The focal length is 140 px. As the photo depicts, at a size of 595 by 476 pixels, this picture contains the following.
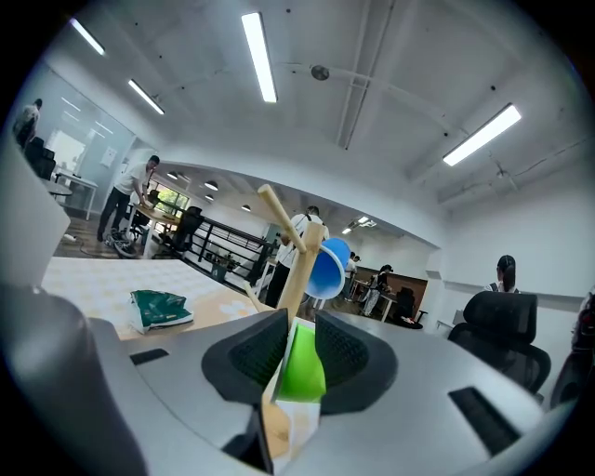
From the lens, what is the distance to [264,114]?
2.67 metres

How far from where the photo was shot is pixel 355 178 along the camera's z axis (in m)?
2.66

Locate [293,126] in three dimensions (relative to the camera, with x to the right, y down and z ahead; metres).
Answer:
(-0.166, -2.679, 2.765)

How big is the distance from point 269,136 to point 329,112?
144.5cm

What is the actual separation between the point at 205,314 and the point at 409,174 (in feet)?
13.10

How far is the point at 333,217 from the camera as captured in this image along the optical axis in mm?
5031

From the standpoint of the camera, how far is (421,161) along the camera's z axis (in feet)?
6.87

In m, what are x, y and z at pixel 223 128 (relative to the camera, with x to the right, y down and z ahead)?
(-2.018, -2.953, 2.838)

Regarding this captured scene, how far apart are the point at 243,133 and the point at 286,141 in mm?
1166

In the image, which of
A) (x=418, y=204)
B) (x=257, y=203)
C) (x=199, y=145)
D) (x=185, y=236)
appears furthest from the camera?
(x=257, y=203)

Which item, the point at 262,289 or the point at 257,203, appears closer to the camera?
the point at 262,289

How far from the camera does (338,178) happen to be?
268.0 cm

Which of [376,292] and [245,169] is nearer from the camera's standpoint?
[245,169]

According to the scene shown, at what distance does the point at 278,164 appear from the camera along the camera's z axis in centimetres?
274.8

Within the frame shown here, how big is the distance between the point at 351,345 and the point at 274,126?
392.0cm

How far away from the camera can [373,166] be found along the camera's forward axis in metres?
2.65

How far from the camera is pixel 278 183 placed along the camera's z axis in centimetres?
273.9

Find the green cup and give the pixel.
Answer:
(301,368)
